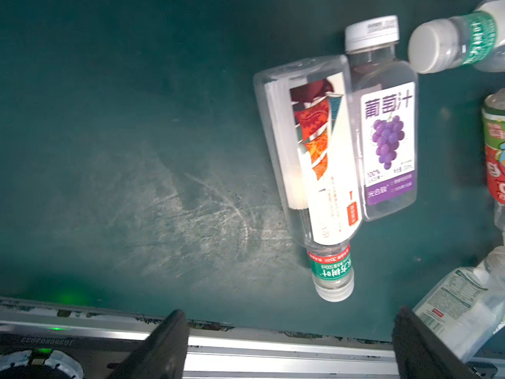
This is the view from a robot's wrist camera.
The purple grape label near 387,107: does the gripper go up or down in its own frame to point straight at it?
up

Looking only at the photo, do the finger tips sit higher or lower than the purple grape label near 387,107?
lower

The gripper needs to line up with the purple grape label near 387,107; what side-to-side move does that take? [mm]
right: 80 millimeters

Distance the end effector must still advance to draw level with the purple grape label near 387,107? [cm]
14.5 centimeters

